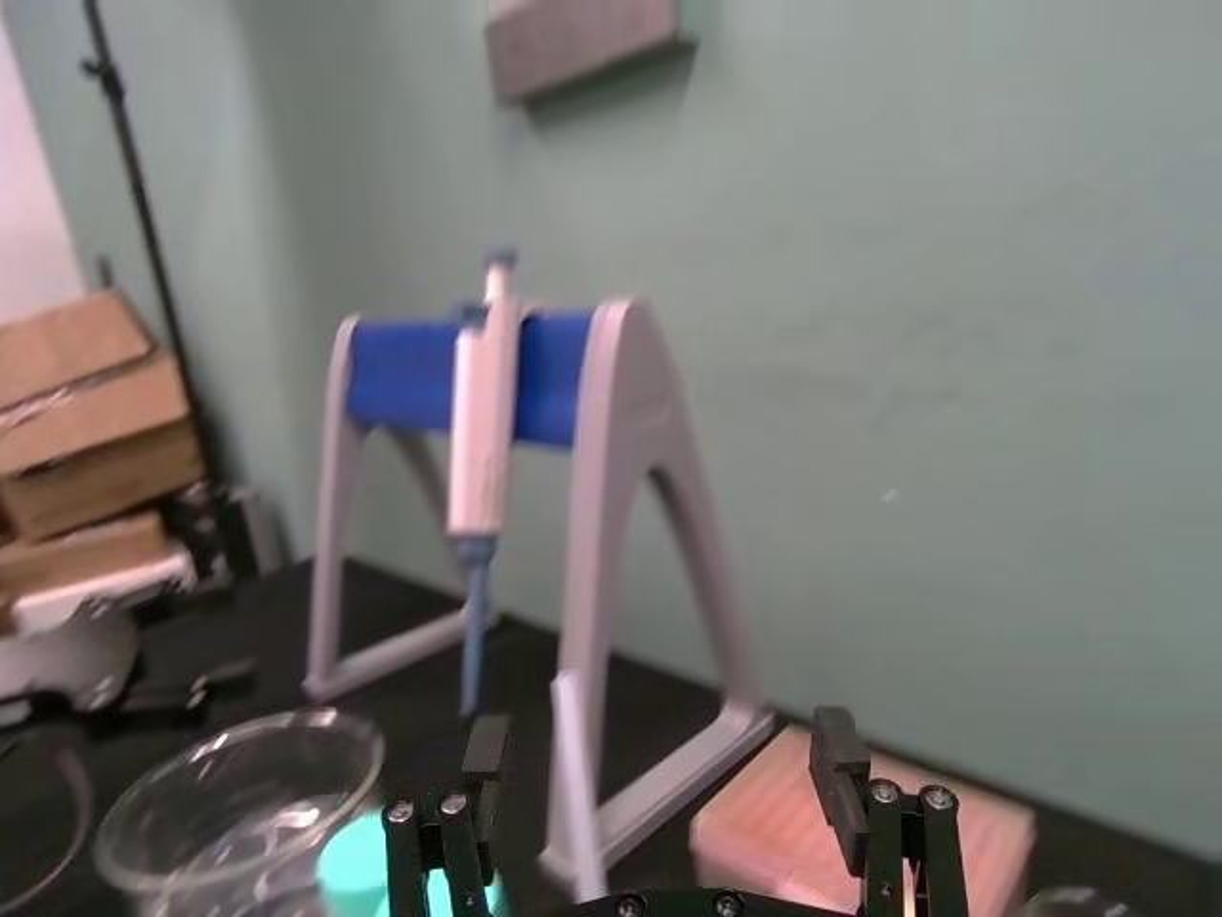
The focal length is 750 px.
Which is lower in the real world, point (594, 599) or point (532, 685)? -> Point (532, 685).
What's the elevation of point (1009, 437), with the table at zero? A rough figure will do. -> 5 inches.
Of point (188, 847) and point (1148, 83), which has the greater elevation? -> Point (1148, 83).
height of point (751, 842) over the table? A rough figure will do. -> 2 inches.
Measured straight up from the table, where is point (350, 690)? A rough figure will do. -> 0 inches.
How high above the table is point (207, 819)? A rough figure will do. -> 4 inches.
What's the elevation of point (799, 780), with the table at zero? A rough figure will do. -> 2 inches.
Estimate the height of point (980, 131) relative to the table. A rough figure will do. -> 14 inches.
